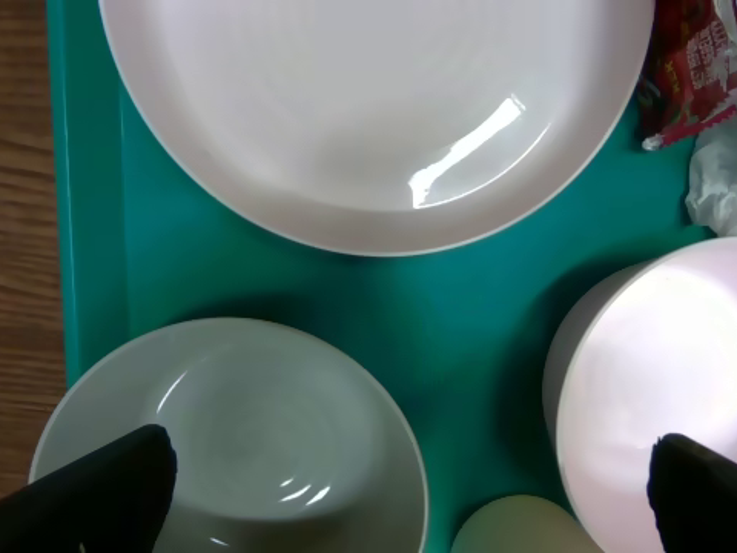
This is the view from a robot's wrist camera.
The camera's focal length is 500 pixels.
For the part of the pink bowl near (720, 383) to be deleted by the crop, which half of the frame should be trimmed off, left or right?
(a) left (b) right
b

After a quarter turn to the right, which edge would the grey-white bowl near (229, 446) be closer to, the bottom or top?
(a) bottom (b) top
b

